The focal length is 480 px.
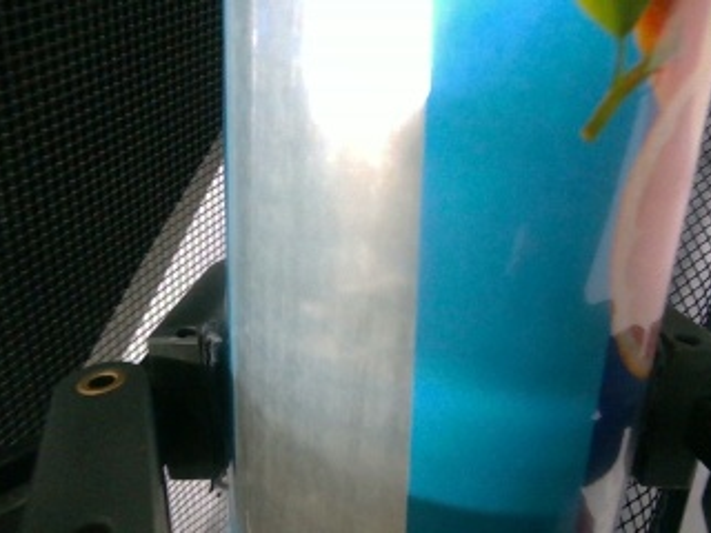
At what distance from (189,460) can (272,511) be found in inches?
0.68

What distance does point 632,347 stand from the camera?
6.0cm

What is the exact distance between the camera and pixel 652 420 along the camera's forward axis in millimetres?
72

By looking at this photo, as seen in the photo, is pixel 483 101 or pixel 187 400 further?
pixel 187 400

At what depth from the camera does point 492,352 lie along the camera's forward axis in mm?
55

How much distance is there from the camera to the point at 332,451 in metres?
0.061

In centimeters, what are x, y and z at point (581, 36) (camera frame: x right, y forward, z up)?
(2.1, 4.5, 2.2)

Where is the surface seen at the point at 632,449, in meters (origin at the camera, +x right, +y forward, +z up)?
(0.041, 0.071, -0.027)

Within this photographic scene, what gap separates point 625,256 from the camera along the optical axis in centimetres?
5.4

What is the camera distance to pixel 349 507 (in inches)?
2.46

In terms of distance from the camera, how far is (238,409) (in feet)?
0.230

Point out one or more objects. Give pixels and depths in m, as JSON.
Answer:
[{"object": "can", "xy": [447, 267], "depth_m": 0.052}]

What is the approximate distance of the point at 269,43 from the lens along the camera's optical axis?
51mm

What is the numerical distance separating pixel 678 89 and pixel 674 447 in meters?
0.054

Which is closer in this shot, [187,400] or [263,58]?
[263,58]

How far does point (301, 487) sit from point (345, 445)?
0.010m
